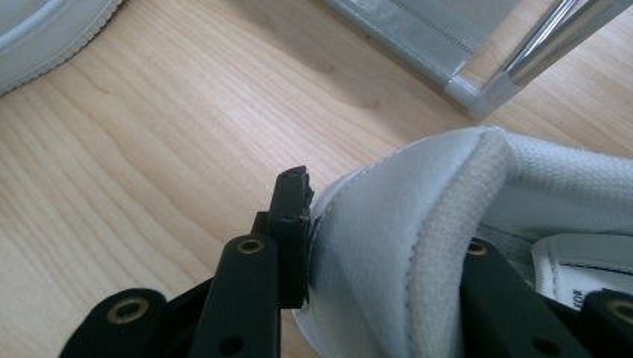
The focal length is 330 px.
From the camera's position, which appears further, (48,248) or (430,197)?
(48,248)

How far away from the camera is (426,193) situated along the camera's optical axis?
0.067 meters

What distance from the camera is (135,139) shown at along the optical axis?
0.175 m

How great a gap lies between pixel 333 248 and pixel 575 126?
0.602 feet

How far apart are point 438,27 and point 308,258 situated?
169 millimetres

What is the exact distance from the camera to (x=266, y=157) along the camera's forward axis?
17.4 centimetres

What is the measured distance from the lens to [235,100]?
182 mm

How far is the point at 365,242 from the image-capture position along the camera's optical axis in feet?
0.233

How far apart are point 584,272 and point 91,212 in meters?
0.218

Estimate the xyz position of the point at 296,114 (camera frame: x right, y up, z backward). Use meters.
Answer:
(-0.011, 0.036, -0.180)

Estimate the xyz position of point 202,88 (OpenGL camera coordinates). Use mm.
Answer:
(-64, 51, -183)

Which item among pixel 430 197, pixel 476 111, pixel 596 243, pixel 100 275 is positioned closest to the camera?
pixel 430 197

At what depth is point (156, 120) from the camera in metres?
0.178

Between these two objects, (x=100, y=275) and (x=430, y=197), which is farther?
(x=100, y=275)

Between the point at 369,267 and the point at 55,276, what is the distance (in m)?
0.166

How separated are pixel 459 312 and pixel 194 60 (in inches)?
7.30

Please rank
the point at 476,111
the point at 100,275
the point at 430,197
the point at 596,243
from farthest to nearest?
the point at 476,111, the point at 100,275, the point at 596,243, the point at 430,197

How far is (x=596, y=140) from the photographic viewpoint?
181 millimetres

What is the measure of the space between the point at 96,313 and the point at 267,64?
6.27 inches

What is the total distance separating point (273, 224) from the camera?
3.17 inches

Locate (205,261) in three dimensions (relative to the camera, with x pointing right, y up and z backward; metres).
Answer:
(-0.054, -0.041, -0.159)

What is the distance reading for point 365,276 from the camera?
0.068 m

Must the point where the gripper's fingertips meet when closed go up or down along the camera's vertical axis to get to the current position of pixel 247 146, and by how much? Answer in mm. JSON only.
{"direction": "up", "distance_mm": 24}

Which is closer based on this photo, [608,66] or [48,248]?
[48,248]

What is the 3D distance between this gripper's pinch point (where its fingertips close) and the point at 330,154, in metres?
0.066

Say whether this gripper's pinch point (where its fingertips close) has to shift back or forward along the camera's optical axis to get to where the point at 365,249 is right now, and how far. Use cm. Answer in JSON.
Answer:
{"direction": "back", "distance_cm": 4.2}

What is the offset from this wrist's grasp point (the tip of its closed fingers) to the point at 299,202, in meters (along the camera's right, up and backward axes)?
(-0.013, 0.000, 0.024)
